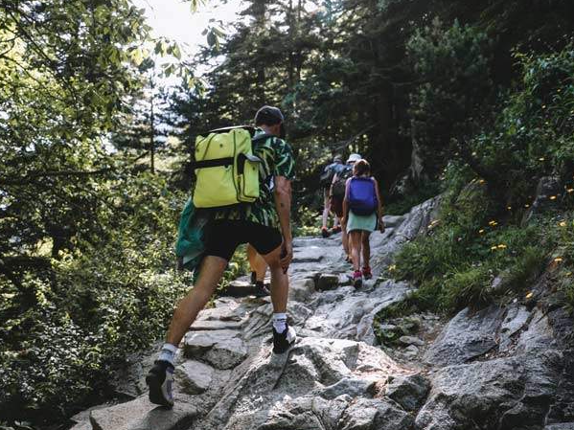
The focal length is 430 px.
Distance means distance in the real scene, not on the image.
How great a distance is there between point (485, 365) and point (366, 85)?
13.6 metres

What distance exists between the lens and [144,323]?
540 centimetres

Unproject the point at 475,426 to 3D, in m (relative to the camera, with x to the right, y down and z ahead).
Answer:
(1.18, 1.32, 2.65)

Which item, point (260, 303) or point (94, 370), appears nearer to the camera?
point (94, 370)

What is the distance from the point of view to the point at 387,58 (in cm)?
1597

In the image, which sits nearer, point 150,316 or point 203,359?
point 203,359

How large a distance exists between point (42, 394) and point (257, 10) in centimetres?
2044

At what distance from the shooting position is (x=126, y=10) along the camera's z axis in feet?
12.7

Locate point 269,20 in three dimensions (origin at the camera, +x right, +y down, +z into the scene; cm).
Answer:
(-81, -913, 2081)

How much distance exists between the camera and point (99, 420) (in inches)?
128

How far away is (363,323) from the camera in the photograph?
5.38 metres

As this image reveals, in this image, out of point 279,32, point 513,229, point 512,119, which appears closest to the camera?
point 513,229

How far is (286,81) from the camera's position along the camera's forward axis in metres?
20.4

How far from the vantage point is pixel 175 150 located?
20263 mm

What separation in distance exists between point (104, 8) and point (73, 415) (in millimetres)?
3938

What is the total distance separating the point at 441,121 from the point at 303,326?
6860 mm

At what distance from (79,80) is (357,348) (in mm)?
4688

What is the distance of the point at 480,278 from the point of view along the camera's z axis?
15.8 feet

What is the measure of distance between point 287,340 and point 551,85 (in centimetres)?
643

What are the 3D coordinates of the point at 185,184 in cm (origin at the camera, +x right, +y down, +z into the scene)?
(-445, -132, 1902)

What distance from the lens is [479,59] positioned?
10001 millimetres

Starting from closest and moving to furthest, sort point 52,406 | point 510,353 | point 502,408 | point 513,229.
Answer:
point 502,408, point 510,353, point 52,406, point 513,229

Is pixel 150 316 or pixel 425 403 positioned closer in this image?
pixel 425 403
